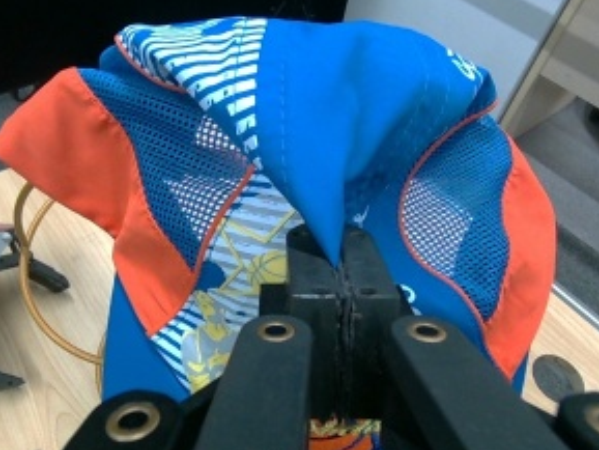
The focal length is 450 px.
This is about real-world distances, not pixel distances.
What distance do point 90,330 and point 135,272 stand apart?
1.048ft

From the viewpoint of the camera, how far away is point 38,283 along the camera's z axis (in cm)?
42.0

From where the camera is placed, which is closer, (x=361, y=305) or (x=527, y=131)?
(x=361, y=305)

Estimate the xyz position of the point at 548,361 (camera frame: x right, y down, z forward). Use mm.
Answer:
(245, 135, 447)

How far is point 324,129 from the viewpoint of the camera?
10.4cm

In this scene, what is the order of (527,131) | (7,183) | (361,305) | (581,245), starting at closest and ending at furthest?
1. (361,305)
2. (7,183)
3. (581,245)
4. (527,131)

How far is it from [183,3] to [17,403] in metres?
1.565

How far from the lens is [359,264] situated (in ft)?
0.302

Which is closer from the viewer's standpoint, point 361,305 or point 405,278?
point 361,305

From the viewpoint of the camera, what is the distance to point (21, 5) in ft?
4.197

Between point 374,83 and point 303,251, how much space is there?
0.047m

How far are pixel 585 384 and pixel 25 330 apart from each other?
1.744 ft

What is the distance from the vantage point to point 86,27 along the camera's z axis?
1448mm

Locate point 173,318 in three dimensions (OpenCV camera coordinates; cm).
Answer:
(-3.8, 2.8, 13.5)

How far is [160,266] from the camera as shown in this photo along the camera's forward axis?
13.6cm

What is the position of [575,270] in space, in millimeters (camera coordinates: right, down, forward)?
(797, 132, 1317)

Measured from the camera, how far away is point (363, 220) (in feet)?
0.423

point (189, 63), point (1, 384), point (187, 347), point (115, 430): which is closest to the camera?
point (115, 430)

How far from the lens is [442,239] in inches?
4.95

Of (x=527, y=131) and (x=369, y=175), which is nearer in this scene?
(x=369, y=175)

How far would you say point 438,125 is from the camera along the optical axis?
12.1 cm

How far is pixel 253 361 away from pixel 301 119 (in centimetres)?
6.0

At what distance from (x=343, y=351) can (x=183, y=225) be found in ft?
0.217
